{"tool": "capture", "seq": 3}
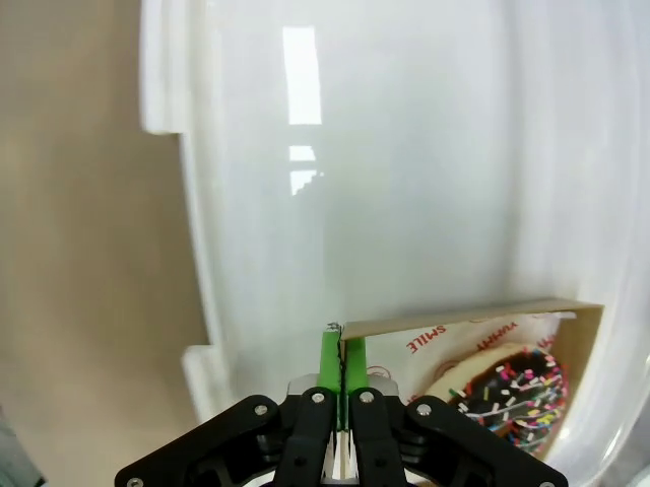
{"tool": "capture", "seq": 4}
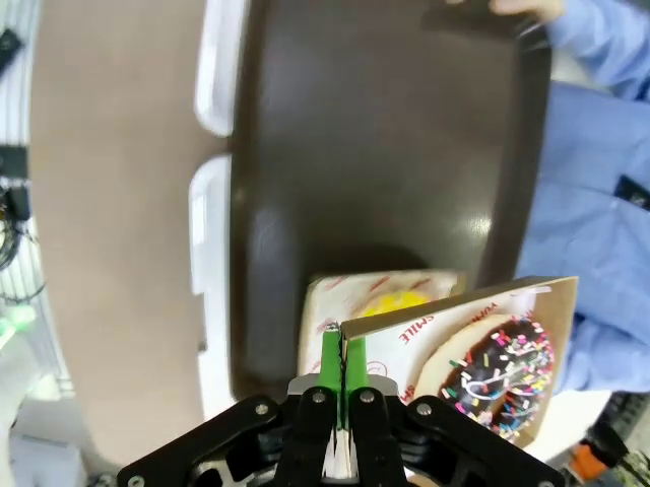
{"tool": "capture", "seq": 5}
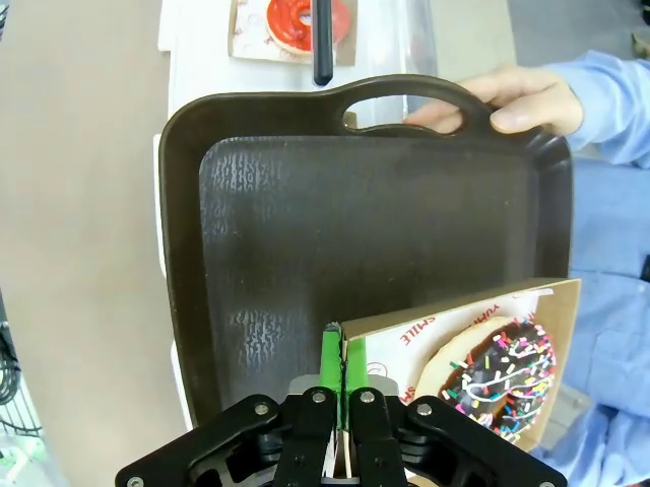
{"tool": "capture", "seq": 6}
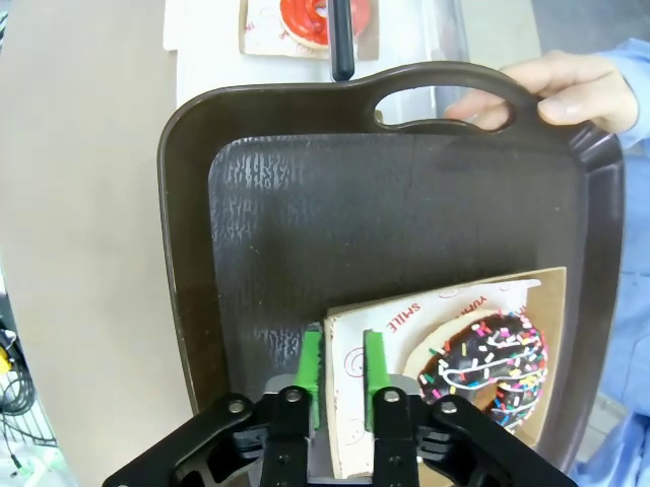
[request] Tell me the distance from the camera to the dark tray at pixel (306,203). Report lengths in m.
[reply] 0.186
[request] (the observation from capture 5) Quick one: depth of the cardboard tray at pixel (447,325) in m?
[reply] 0.172
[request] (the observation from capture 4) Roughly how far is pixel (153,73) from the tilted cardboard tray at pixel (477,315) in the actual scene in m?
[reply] 0.442
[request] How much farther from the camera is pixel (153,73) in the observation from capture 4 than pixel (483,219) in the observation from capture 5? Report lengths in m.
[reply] 0.156
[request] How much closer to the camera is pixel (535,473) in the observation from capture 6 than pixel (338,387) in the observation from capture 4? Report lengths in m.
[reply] 0.046
